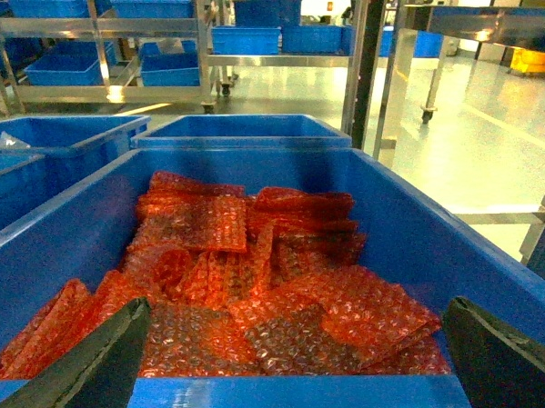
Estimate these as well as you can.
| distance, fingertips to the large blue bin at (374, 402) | 57 millimeters |
